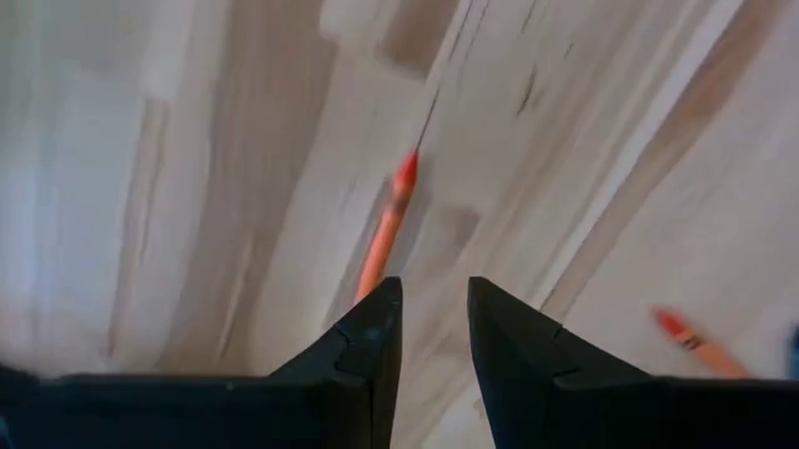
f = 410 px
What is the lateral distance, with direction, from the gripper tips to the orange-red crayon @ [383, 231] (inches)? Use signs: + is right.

-0.7

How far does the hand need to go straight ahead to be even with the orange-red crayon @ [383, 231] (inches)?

2.6

